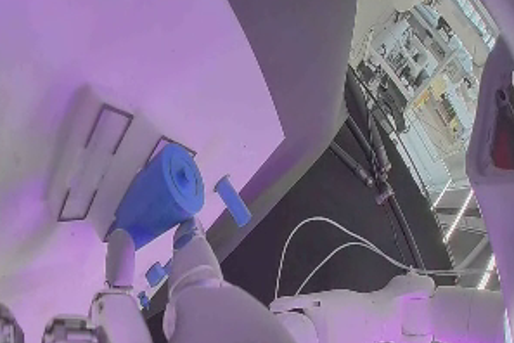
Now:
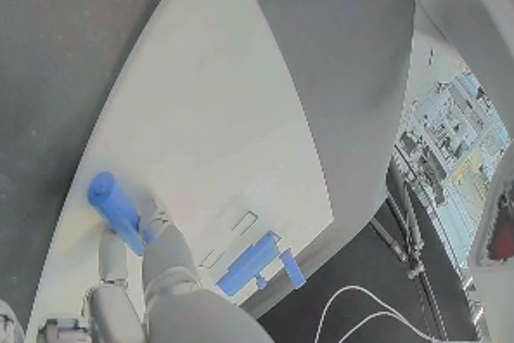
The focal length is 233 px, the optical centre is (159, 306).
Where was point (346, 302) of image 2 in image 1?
[309, 236]
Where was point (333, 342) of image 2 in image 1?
[296, 284]
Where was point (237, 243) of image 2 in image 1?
[111, 182]
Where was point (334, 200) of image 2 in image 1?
[280, 110]
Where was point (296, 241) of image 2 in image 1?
[240, 174]
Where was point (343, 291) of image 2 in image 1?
[304, 225]
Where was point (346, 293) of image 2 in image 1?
[309, 226]
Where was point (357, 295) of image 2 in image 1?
[321, 226]
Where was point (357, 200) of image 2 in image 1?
[311, 115]
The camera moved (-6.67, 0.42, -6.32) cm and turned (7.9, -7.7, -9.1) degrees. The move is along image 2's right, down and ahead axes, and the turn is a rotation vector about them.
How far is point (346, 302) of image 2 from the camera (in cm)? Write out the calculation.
In image 1: (309, 236)
Lens distortion: too large to triangulate
Depth ~ 63.2 cm
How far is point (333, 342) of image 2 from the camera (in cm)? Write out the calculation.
In image 1: (296, 284)
Lens distortion: too large to triangulate
Depth ~ 67.6 cm
